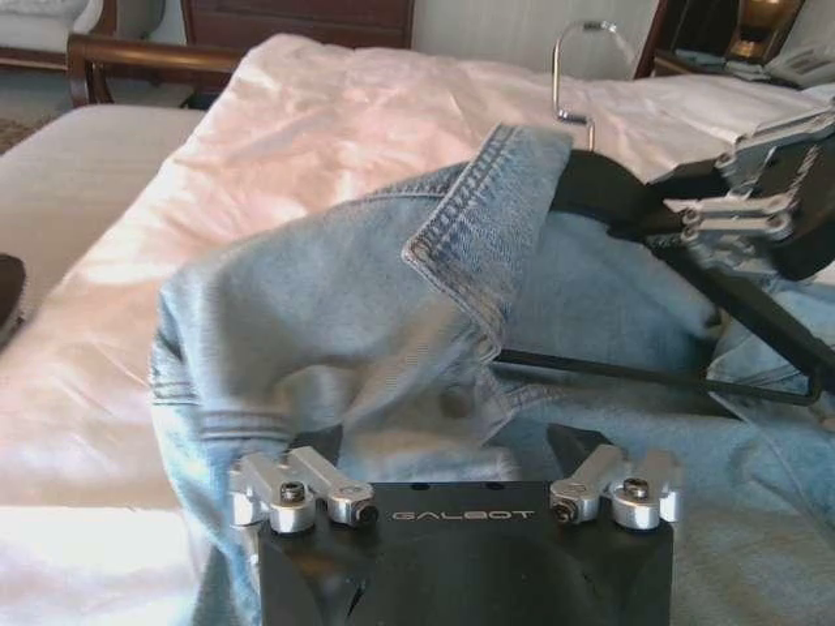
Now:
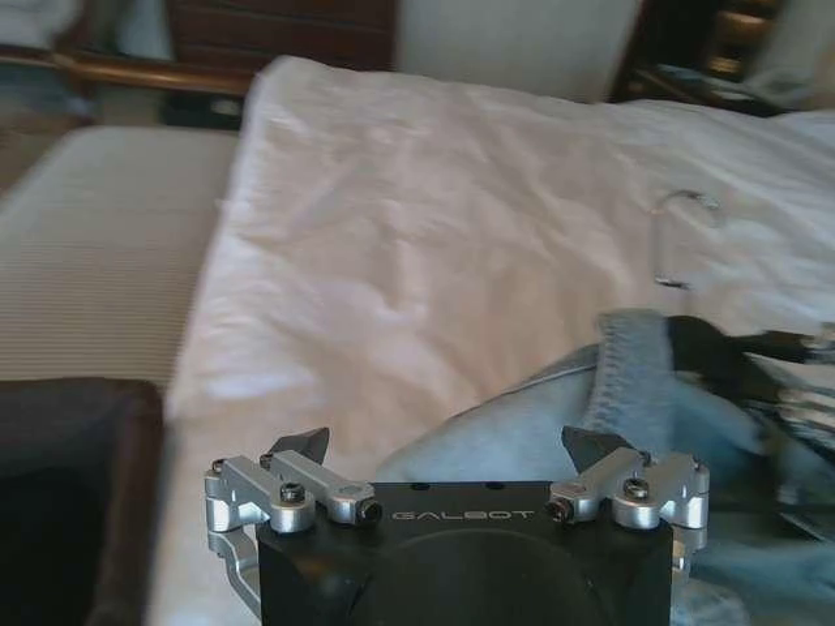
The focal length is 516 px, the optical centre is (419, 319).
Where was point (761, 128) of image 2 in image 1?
[772, 91]
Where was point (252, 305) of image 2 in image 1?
[159, 210]
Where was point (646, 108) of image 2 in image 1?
[652, 82]
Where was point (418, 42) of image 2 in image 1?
[436, 46]
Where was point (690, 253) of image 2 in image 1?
hidden
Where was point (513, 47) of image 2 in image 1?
[532, 49]
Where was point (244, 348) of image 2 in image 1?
[137, 244]
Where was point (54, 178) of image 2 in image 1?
[38, 143]
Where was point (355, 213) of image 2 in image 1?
[304, 148]
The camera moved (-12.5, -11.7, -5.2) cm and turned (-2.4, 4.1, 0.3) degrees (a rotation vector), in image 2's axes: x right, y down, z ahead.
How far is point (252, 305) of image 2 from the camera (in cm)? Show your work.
Match in image 1: (159, 210)
Lens distortion: small
Without the rotation = (159, 210) rotated by (2.4, -4.1, -0.3) degrees = (107, 184)
Parallax in x = 107 − 252 = -145 px
Pixels from centre = 107 − 419 = -312 px
Depth = (focal length × move right − pixels from centre × move ahead) / parallax = (516 × (-12.5) − (-312) × (-5.2)) / (-145) = (-6450 − 1622.4) / (-145) = -8072.4 / (-145) = 55.7 cm
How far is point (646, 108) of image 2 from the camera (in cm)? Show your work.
Match in image 1: (652, 82)
Lens distortion: small
Without the rotation = (652, 82) rotated by (2.4, -4.1, -0.3) degrees = (612, 62)
Parallax in y = 62 − 108 = -46 px
Pixels from centre = 62 − 319 = -257 px
Depth = (focal length × move down − pixels from centre × move ahead) / parallax = (516 × (-11.7) − (-257) × (-5.2)) / (-46) = (-6037.2 − 1336.4) / (-46) = -7373.6 / (-46) = 160.3 cm
